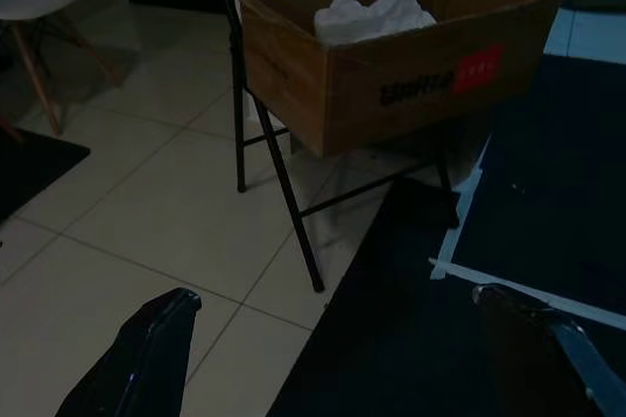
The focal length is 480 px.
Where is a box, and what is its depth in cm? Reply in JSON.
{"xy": [394, 68], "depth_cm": 69.0}
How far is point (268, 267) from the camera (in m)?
1.125
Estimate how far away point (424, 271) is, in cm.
107.7
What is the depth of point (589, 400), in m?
0.069
